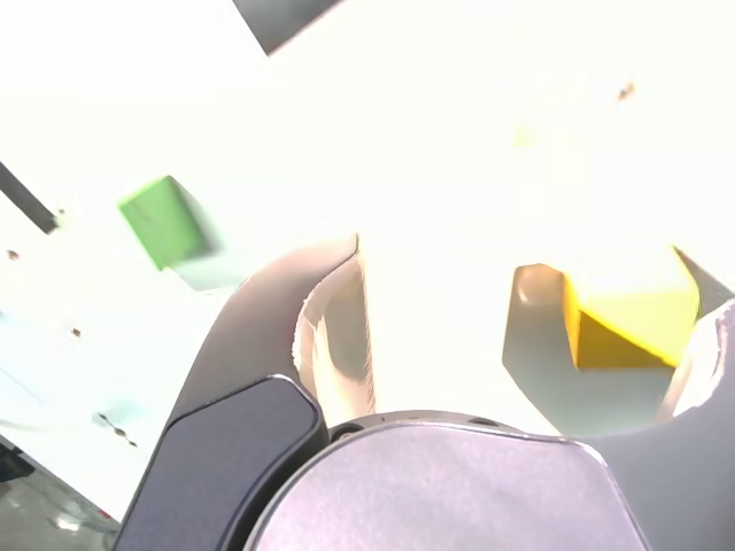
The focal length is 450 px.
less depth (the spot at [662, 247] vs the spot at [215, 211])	spot at [662, 247]
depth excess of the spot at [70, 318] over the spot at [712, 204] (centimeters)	14
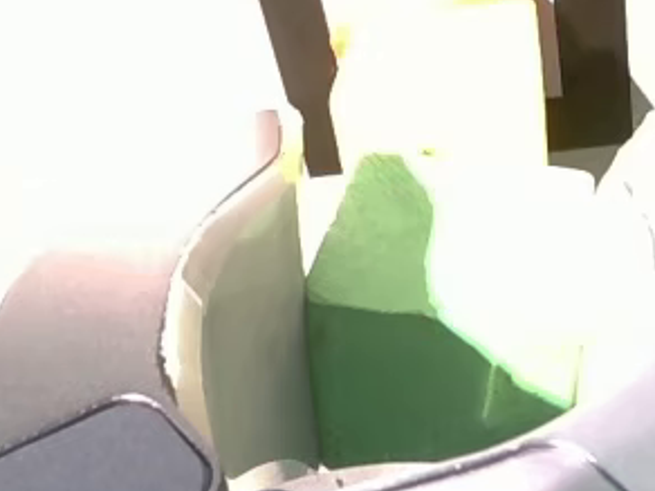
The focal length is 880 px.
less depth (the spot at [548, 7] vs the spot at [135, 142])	spot at [548, 7]
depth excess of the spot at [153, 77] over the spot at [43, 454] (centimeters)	19
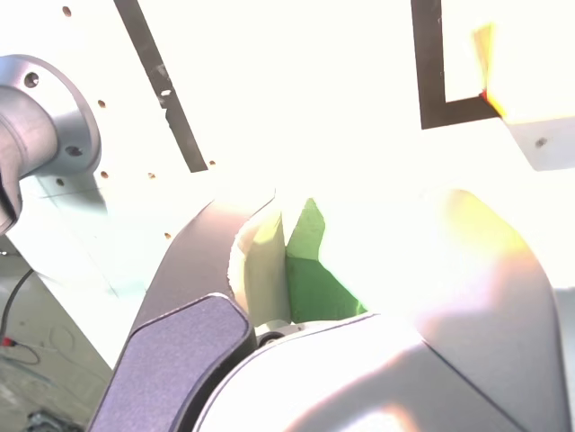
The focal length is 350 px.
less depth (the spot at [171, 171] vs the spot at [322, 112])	spot at [322, 112]
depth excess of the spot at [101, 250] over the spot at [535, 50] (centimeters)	19
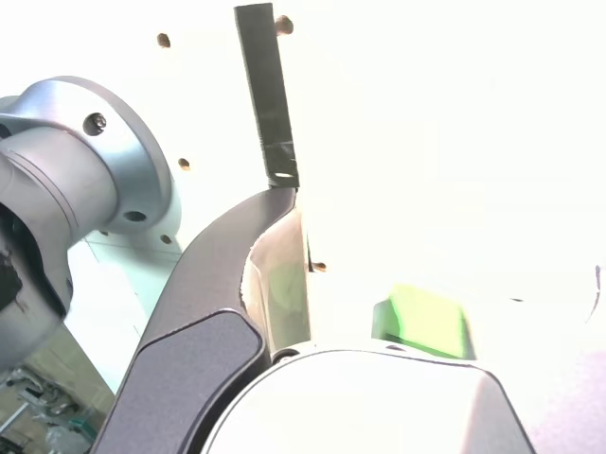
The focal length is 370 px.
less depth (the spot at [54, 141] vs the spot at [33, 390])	spot at [54, 141]
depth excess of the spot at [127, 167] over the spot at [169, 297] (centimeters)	13
